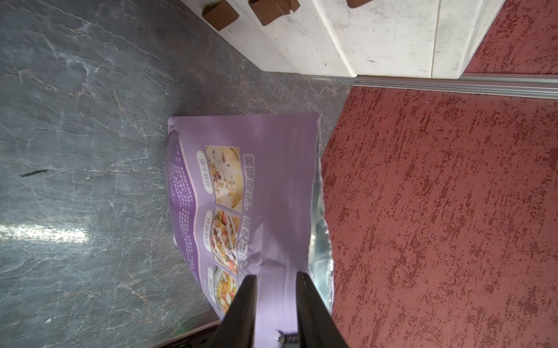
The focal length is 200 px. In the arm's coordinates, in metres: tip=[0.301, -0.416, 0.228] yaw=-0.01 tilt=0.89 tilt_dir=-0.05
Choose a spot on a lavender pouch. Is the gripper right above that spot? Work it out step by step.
Lavender pouch: at (245, 177)
Going straight down, the gripper lands at: (125, 159)
Offset right in the image: about 0.028 m
Offset up in the image: about 0.026 m (measured parallel to the ground, though from here the point appears below the landing spot)
Image right, in the arm's axes = (cos(yaw), sin(yaw)) = (cos(-0.01), sin(-0.01)) = (1.000, -0.010)
Image up, in the arm's axes = (-sin(yaw), cos(yaw)) = (0.010, 1.000)
Move = offset right * image right + offset up * image up = 0.028 * (1.000, -0.010) + 0.026 * (0.010, 1.000) = (0.028, 0.026) m
New position = tip + move = (0.301, -0.416) + (0.028, 0.026) = (0.329, -0.390) m
Length of the move = sqrt(0.028^2 + 0.026^2) = 0.038 m
Lined up (within 0.02 m)? 0.038 >= 0.02, so no
